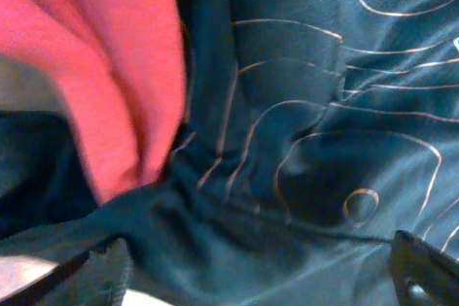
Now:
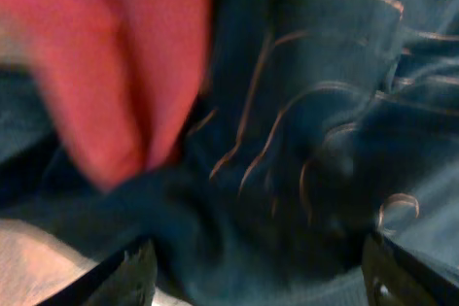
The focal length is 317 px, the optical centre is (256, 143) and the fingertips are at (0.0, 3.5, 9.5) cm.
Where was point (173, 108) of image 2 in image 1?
[163, 128]
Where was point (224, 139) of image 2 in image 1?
[205, 154]
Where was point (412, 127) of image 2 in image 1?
[364, 128]
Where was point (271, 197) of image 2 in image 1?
[252, 199]
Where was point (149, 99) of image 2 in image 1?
[141, 124]
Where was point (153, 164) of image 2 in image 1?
[145, 181]
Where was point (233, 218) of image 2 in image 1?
[219, 221]
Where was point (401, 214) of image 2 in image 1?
[364, 206]
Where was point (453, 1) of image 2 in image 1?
[384, 23]
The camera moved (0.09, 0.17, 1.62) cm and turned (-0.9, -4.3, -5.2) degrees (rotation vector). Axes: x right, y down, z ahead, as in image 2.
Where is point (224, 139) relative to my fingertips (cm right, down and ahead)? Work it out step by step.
Match in image 1: (205, 154)
Lens distortion: small
Corrected for the turn = (205, 154) rotated by (0.9, 4.3, 5.2) degrees = (229, 145)
Disparity in y = 145 - 139 = 6 px, too small to triangulate
Depth ≈ 9.7 cm
Right of the camera = (x - centre x) * depth / focal length = (224 - 256) * 9.7 / 317 = -1.0 cm
Down from the camera = (y - centre y) * depth / focal length = (139 - 143) * 9.7 / 317 = -0.1 cm
Offset = (right, down, depth) - fingertips = (-1.0, -0.1, 9.7) - (0.0, 3.5, 9.5) = (-1.0, -3.6, 0.2) cm
Between the fingers? no
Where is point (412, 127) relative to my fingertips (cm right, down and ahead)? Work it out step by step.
Match in image 1: (364, 128)
Lens distortion: small
Corrected for the turn = (364, 128) rotated by (0.9, 4.3, 5.2) degrees = (393, 134)
Disparity in x = 393 - 412 = -19 px
Pixels from centre = 393 - 256 = 137 px
Depth = (focal length * move right - pixels from centre * move ahead) / disparity = (317 * 0.09 - 137 * 1.62) / (-19) = (28.53 - 221.94) / (-19) = -193.41 / (-19) = 10.2 cm
Right of the camera = (x - centre x) * depth / focal length = (412 - 256) * 10.2 / 317 = 5.0 cm
Down from the camera = (y - centre y) * depth / focal length = (127 - 143) * 10.2 / 317 = -0.5 cm
Offset = (right, down, depth) - fingertips = (5.0, -0.5, 10.2) - (0.0, 3.5, 9.5) = (5.0, -4.0, 0.7) cm
Between the fingers? no
